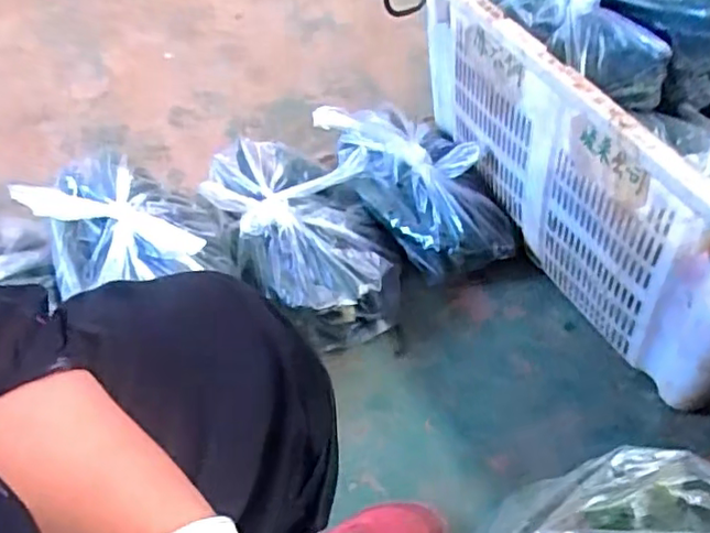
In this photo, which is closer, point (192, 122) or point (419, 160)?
point (419, 160)

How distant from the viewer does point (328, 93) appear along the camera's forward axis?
1246 mm

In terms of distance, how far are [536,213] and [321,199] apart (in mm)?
304

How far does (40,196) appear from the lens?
849 millimetres

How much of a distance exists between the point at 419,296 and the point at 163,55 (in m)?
0.766

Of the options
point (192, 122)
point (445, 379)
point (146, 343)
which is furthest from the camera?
point (192, 122)

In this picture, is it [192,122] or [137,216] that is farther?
[192,122]

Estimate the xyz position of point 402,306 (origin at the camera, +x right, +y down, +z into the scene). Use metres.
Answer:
(0.067, 0.056, 0.935)

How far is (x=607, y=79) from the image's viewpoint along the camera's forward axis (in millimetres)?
761

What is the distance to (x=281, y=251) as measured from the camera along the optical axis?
881mm

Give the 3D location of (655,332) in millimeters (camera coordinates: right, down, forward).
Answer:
(347, 76, 749)

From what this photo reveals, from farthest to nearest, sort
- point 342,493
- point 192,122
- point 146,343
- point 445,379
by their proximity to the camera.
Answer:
point 192,122
point 445,379
point 342,493
point 146,343

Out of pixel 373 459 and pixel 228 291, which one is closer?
pixel 228 291

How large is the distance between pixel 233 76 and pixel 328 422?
0.986 metres

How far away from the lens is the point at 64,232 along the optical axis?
33.72 inches

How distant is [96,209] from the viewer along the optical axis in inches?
32.93

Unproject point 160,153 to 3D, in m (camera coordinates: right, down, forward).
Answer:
(-0.338, -0.196, 1.187)

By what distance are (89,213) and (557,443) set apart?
64.2 centimetres

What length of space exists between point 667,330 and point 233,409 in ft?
1.791

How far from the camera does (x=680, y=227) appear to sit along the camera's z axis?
627mm

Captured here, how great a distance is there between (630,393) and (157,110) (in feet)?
3.245

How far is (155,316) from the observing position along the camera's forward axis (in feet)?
1.243

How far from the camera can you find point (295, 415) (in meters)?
0.392
